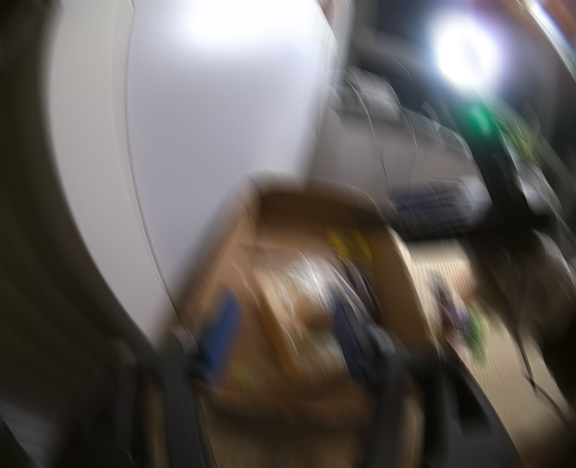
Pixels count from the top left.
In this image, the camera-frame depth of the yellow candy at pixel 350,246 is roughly 28cm.
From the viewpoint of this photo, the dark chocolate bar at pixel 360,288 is 21cm away.
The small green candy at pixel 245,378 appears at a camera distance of 14cm.
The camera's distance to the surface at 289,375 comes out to 13cm.
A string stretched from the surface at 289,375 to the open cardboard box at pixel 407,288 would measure 13cm.
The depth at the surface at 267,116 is 25cm.
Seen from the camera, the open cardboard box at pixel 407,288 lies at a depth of 18cm.
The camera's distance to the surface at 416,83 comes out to 116cm.
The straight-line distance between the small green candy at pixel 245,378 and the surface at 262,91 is 28cm.
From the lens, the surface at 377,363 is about 7cm away.
